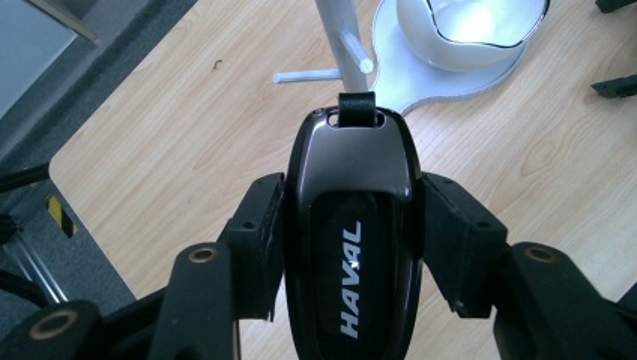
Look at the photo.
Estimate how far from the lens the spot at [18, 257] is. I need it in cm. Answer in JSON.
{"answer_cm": 115}
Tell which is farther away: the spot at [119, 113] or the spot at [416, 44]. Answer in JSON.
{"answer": "spot at [119, 113]"}
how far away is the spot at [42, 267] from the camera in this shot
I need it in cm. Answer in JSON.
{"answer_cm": 113}
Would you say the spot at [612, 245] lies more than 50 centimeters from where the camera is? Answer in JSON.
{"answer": false}
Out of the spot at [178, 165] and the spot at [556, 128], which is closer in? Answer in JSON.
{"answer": "spot at [556, 128]"}
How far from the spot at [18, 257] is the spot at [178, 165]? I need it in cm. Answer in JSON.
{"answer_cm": 119}
